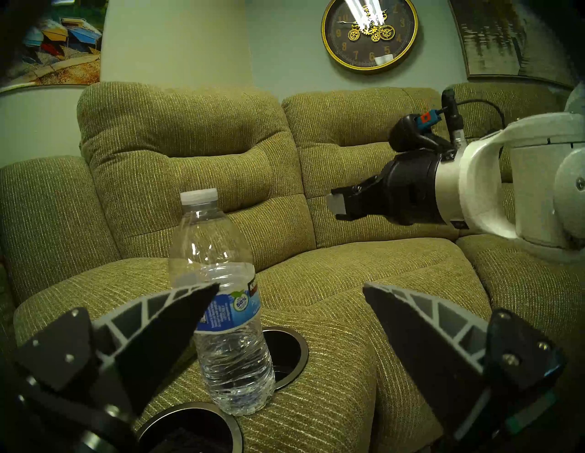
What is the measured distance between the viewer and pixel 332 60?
132.8 cm

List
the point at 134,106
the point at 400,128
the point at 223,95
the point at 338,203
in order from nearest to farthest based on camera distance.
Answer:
1. the point at 400,128
2. the point at 338,203
3. the point at 134,106
4. the point at 223,95

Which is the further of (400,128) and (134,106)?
(134,106)

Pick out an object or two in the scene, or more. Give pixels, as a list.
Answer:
- clear water bottle [220,299]

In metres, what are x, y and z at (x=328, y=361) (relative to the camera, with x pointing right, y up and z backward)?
(0.041, -0.151, -0.234)

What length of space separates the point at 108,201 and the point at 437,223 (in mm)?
697

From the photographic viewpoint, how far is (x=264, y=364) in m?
0.185

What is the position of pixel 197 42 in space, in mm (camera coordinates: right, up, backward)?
(-555, 1092, -1142)

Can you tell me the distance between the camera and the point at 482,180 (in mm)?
153

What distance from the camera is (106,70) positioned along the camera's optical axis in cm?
73.6

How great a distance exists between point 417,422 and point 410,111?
1.020m

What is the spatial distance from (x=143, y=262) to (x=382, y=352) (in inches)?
17.40

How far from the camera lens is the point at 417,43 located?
1.080 metres

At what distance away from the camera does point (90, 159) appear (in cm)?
52.6

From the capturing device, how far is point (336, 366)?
0.229 metres

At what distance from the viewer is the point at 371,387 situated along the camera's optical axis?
0.235 metres

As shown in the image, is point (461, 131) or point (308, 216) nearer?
point (461, 131)

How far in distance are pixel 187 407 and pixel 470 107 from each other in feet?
4.035
